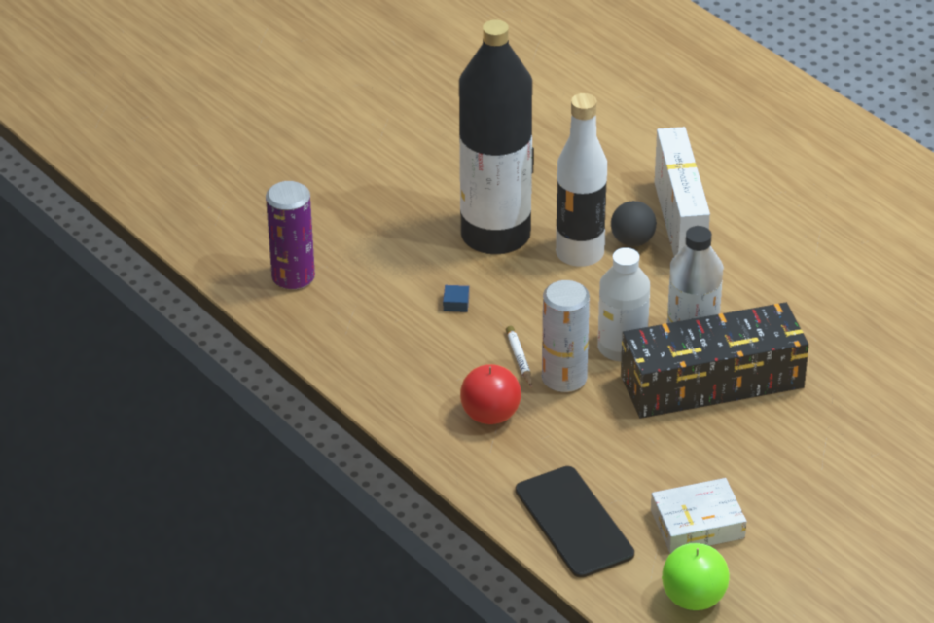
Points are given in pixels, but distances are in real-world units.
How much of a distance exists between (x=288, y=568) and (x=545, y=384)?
1.712ft

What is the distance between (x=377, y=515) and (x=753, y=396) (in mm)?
731

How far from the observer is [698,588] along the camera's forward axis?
108.62 inches

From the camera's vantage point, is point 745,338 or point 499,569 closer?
point 745,338

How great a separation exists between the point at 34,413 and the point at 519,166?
25.49 inches

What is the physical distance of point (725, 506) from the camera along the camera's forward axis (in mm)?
2877

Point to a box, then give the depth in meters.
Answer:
(713, 359), 2.992 meters

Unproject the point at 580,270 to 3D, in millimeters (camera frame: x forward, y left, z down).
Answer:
(3220, -139, -51)

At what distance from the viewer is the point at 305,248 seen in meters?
3.157

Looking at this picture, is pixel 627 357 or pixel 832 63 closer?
pixel 627 357

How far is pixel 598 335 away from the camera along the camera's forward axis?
3.098 m

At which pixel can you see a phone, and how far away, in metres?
[574,522], 2.889 metres

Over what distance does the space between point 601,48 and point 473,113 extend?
0.504 metres

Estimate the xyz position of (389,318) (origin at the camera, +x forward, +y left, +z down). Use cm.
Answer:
(315.6, 9.3, 0.9)

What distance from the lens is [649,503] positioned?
2.921 m

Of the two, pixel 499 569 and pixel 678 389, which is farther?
pixel 499 569

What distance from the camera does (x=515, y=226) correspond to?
3222mm

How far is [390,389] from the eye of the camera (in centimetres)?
306.3

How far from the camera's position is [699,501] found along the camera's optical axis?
9.459 ft
